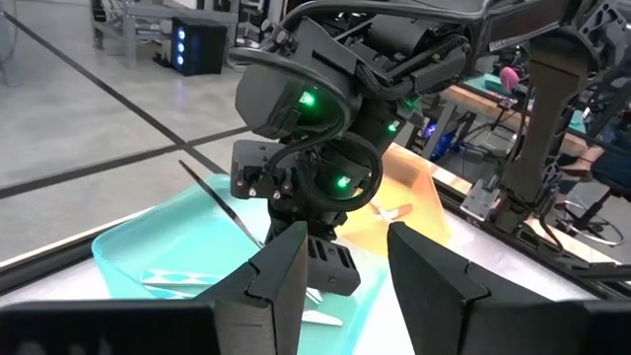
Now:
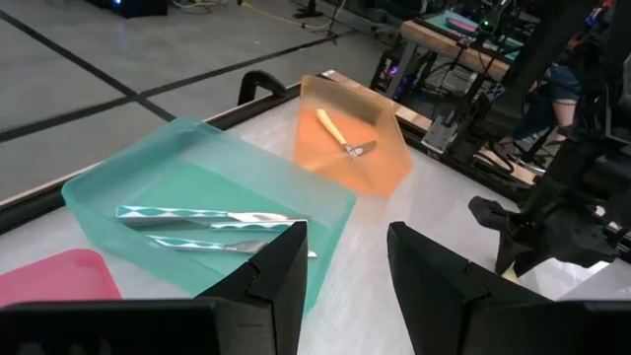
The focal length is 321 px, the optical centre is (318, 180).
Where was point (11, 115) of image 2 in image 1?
[76, 158]
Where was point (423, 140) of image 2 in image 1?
[462, 205]
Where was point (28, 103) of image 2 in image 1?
[91, 147]
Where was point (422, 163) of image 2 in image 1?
[461, 229]
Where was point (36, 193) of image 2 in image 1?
[72, 243]
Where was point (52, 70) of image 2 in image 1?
[117, 120]
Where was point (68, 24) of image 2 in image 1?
[136, 81]
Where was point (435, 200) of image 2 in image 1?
hidden
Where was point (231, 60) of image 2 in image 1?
hidden
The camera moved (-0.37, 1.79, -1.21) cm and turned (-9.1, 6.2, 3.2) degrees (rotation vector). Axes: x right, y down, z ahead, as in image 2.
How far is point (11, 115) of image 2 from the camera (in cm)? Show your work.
Match in image 1: (76, 158)
Lens distortion: small
Without the rotation = (76, 158) rotated by (9.1, -6.2, -3.2) degrees = (8, 117)
Parallax in x = 8 - 11 = -3 px, too small to triangulate
Depth by eye ≈ 159.1 cm
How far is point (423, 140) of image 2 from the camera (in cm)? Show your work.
Match in image 1: (462, 205)
Lens distortion: small
Without the rotation = (462, 205) rotated by (9.1, -6.2, -3.2) degrees = (422, 147)
Parallax in y = 147 - 140 = 7 px, too small to triangulate
Depth by eye ≈ 68.2 cm
